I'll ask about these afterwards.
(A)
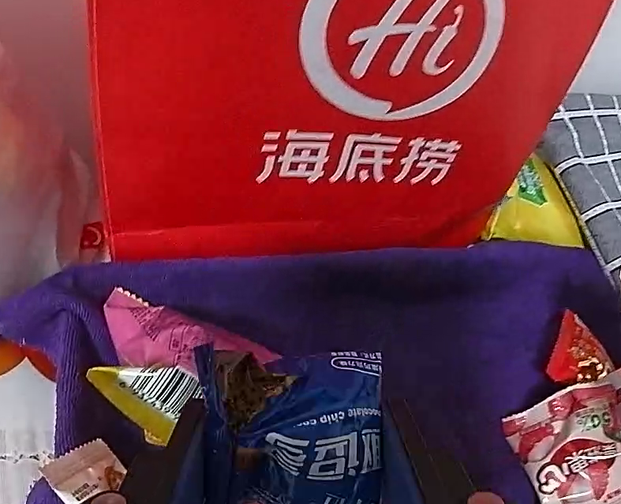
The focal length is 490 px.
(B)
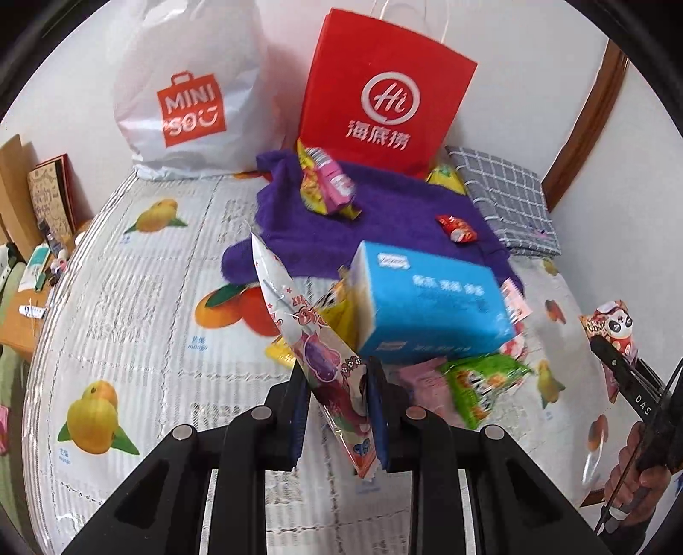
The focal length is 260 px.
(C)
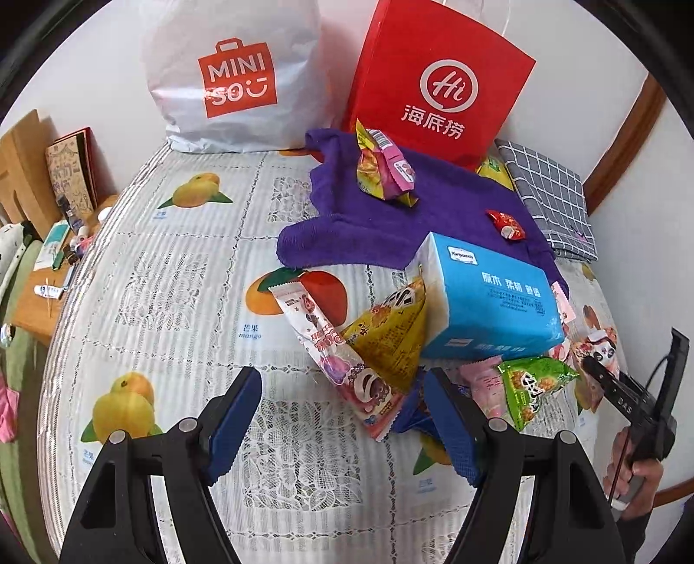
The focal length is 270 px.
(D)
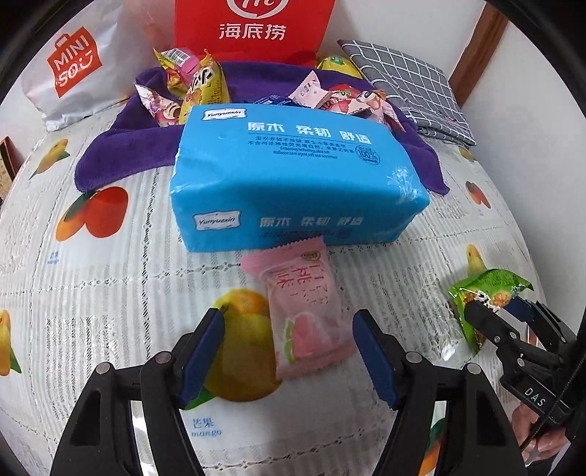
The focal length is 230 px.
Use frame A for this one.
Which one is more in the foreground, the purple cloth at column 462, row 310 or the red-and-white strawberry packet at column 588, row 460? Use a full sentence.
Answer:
Comparing how far the purple cloth at column 462, row 310 and the red-and-white strawberry packet at column 588, row 460 are from the camera, the nearer is the red-and-white strawberry packet.
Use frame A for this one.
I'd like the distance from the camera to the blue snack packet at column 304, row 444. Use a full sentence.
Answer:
Relative to the camera, the blue snack packet at column 304, row 444 sits at a depth of 9.7 centimeters.
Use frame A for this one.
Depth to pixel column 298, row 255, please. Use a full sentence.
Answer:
The z-distance from the camera to pixel column 298, row 255 is 23.8 centimeters.
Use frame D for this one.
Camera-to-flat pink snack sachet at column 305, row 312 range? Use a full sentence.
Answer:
From the lens, the flat pink snack sachet at column 305, row 312 is about 11.3 centimeters away.
